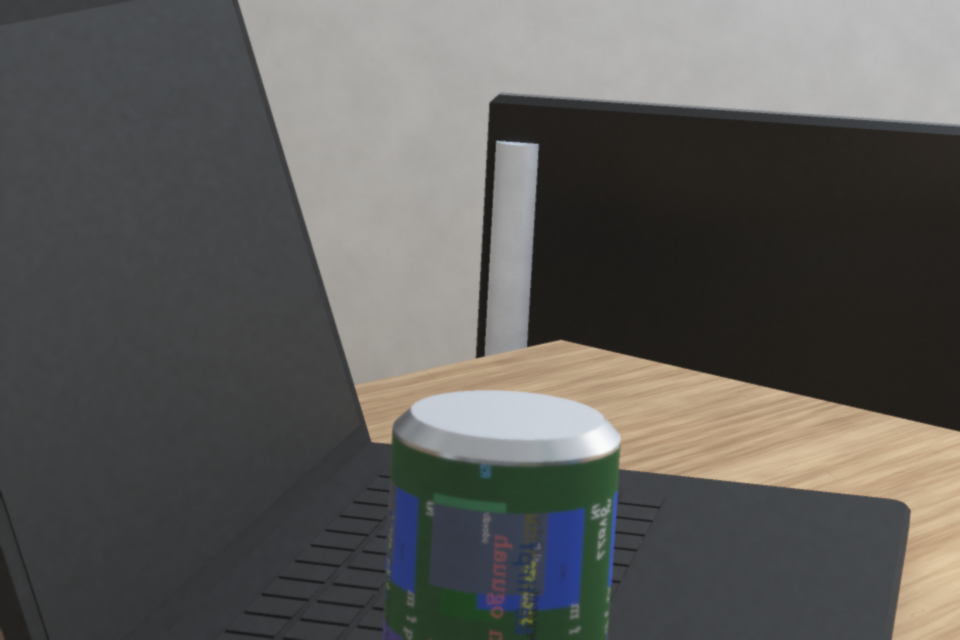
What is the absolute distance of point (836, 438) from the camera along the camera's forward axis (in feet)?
3.553

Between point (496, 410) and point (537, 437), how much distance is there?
0.080ft

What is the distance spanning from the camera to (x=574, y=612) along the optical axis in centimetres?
54.4

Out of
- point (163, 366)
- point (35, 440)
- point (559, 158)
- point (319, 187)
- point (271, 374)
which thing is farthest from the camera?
point (319, 187)

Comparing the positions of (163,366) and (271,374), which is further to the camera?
(271,374)

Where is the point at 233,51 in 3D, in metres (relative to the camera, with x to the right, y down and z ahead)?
(-0.097, -0.106, 0.945)

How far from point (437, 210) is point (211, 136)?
1.765 metres

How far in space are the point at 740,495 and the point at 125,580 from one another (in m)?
0.296

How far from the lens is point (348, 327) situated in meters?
2.704

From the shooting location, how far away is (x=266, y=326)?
90.5 cm

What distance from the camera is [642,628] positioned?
78.1cm

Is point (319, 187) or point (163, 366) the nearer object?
point (163, 366)

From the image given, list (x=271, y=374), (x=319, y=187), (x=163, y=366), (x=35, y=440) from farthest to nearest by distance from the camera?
(x=319, y=187), (x=271, y=374), (x=163, y=366), (x=35, y=440)

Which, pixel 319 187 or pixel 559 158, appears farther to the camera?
pixel 319 187

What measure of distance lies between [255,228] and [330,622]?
8.05 inches

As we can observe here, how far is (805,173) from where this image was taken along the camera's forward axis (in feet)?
5.060

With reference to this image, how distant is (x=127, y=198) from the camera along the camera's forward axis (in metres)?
0.808

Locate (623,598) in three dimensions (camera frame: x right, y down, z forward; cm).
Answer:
(4.9, 9.4, 81.0)

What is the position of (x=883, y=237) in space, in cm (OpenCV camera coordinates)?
(26.0, -5.3, 154.3)

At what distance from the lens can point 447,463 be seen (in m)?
0.534

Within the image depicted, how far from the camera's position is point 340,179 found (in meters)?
2.671

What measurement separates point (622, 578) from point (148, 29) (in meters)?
0.260

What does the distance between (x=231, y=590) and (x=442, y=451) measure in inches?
10.98
